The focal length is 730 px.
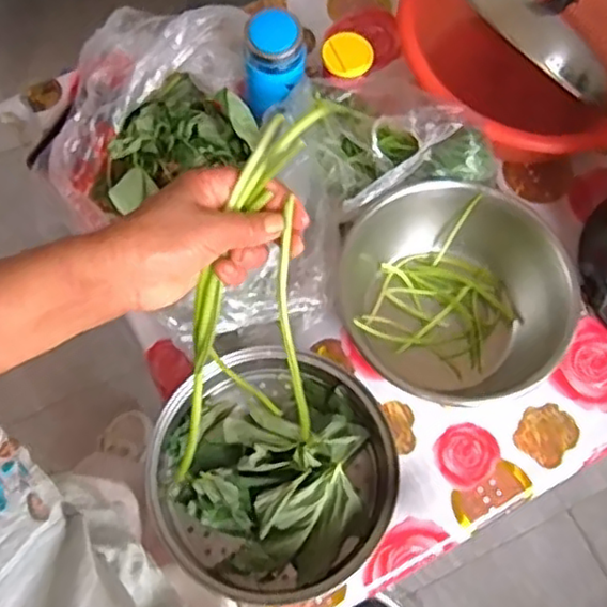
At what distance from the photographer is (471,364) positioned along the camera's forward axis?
925 millimetres

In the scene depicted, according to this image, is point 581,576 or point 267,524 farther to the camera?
point 581,576

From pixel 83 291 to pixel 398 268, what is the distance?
613 mm

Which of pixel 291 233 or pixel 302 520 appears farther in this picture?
pixel 302 520

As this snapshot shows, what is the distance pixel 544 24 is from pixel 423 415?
516 mm

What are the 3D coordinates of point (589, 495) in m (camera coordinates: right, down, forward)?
(0.535, 0.359, 1.373)

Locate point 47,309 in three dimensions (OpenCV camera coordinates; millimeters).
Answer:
(-145, 3, 412)

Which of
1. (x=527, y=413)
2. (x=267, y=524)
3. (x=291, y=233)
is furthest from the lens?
(x=527, y=413)

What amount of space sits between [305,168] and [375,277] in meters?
0.18

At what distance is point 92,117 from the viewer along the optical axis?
3.025ft

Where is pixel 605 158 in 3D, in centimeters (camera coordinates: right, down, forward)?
(43.8, -21.0, 105.5)

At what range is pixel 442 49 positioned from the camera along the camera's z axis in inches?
45.01

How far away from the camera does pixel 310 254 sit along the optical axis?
84.3 cm

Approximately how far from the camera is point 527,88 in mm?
1057

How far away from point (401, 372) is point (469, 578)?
2.150ft

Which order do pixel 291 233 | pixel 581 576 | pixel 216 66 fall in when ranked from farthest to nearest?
pixel 581 576
pixel 216 66
pixel 291 233

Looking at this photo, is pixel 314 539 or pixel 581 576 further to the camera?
pixel 581 576

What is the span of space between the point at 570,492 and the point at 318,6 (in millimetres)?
999

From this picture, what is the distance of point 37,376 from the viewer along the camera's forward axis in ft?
4.92

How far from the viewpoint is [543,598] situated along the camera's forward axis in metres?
1.37

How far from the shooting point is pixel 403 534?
2.784ft

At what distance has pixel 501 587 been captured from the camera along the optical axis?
4.516 feet

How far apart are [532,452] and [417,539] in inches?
6.95
